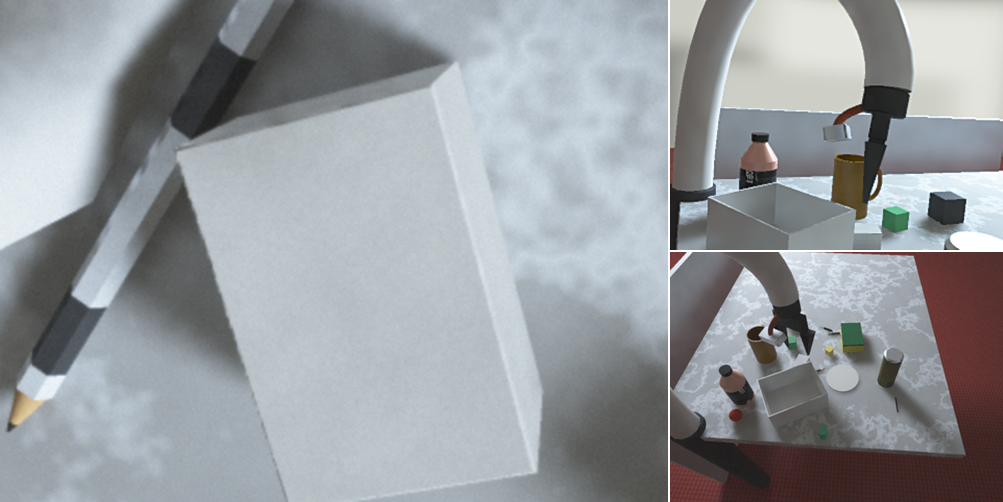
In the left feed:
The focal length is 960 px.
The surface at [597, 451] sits 0.163 m from the camera.
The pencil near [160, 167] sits 0.159 m from the camera.
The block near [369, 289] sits 0.134 m from the camera.
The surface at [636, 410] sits 0.159 m from the camera.
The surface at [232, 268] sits 0.138 m from the camera.
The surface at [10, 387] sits 0.188 m from the camera.
